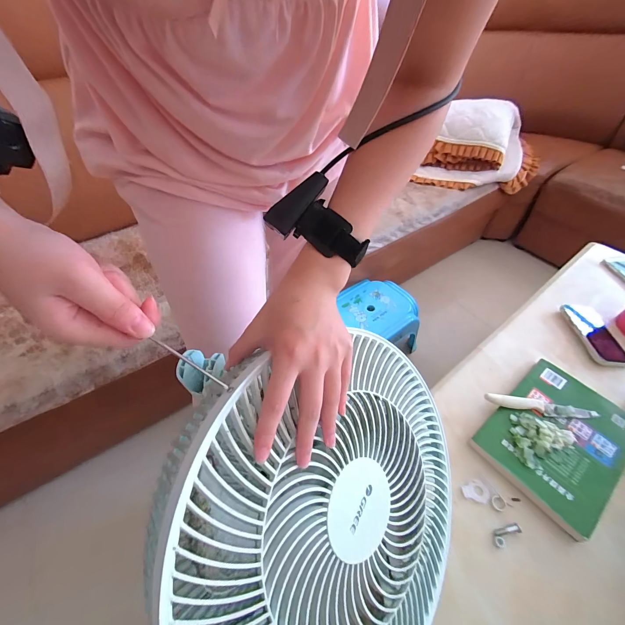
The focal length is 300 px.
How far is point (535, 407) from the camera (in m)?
0.472
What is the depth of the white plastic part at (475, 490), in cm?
42.7
